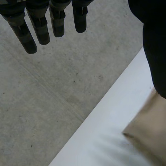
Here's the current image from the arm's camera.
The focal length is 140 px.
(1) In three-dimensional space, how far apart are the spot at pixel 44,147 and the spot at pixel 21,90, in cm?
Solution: 24.4 cm
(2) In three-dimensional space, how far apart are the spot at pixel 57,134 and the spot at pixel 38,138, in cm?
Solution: 7.1 cm
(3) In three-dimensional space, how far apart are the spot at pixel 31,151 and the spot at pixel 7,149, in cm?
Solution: 8.3 cm
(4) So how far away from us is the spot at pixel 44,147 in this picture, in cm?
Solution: 53.2 cm
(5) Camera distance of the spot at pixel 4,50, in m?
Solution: 0.554 m
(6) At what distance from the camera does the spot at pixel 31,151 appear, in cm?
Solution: 51.5 cm
